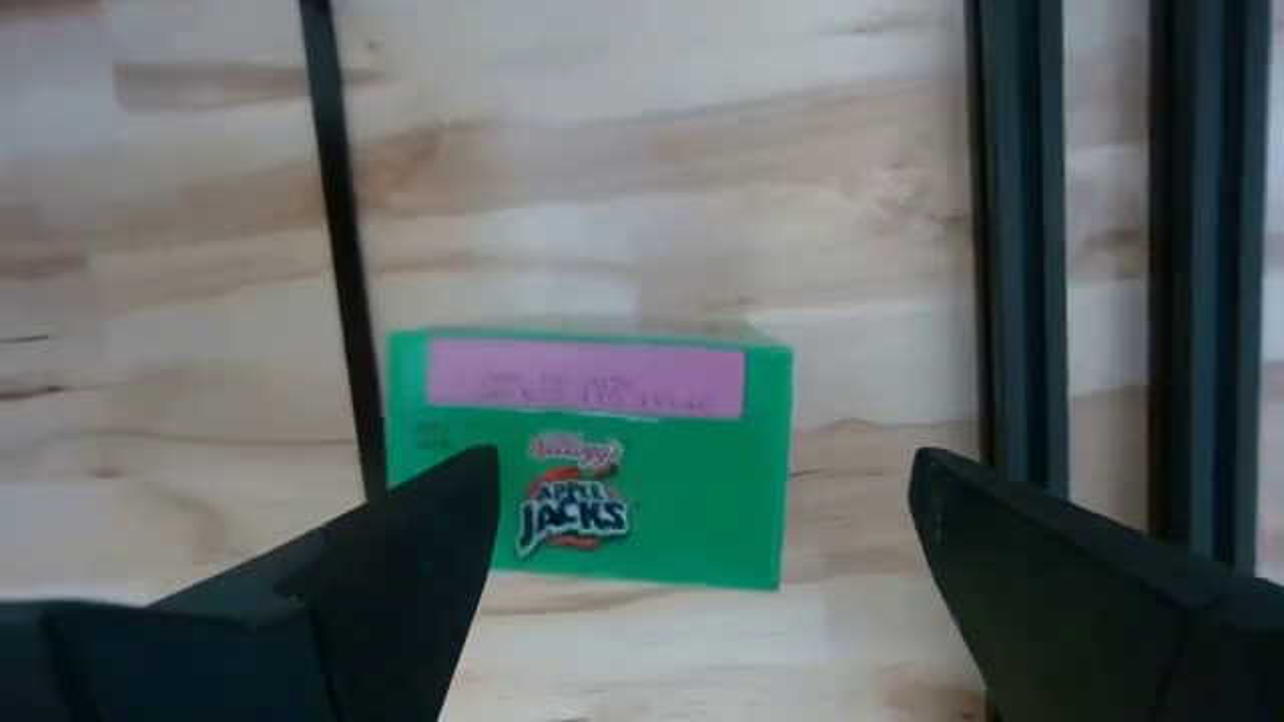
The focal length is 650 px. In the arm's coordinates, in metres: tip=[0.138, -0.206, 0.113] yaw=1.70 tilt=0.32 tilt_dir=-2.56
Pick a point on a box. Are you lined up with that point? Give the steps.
Box: at (604, 462)
Where the gripper would land: (711, 469)
Offset right in the image ≈ -0.019 m
Offset up in the image ≈ 0.001 m
Image right, in the arm's axes = (cos(yaw), sin(yaw)) = (cos(1.70), sin(1.70)) = (-0.129, 0.992)
Image up, in the arm's axes = (-sin(yaw), cos(yaw)) = (-0.992, -0.129)
Move = offset right × image right + offset up × image up = -0.019 × (-0.129, 0.992) + 0.001 × (-0.992, -0.129) = (0.001, -0.019) m
New position = tip + move = (0.138, -0.206) + (0.001, -0.019) = (0.139, -0.225) m
Distance to move = √(0.001² + (-0.019)²) = 0.019 m
Lined up (within 0.02 m)? 0.019 < 0.02, so yes
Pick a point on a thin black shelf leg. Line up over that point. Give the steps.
Thin black shelf leg: at (332, 201)
Where the gripper would land: (711, 469)
Offset right in the image ≈ -0.145 m
Offset up in the image ≈ 0.068 m
Image right, in the arm's axes = (cos(yaw), sin(yaw)) = (cos(1.70), sin(1.70)) = (-0.129, 0.992)
Image up, in the arm's axes = (-sin(yaw), cos(yaw)) = (-0.992, -0.129)
Move = offset right × image right + offset up × image up = -0.145 × (-0.129, 0.992) + 0.068 × (-0.992, -0.129) = (-0.049, -0.153) m
New position = tip + move = (0.138, -0.206) + (-0.049, -0.153) = (0.089, -0.359) m
Distance to move = √((-0.049)² + (-0.153)²) = 0.161 m
Lined up to begin with (within 0.02 m)? 0.161 ≥ 0.02, so no
